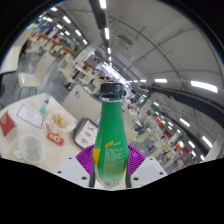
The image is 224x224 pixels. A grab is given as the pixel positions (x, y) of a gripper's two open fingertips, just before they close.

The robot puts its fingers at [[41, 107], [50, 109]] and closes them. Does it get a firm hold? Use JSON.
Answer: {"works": false, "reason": "slips"}

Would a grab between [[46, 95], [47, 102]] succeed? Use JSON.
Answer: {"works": false, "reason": "finger_hits_object"}

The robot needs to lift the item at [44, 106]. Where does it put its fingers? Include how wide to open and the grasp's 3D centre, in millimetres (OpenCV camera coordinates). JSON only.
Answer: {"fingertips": [[42, 98], [50, 102]], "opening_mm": 54, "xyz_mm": [-352, -58, 359]}

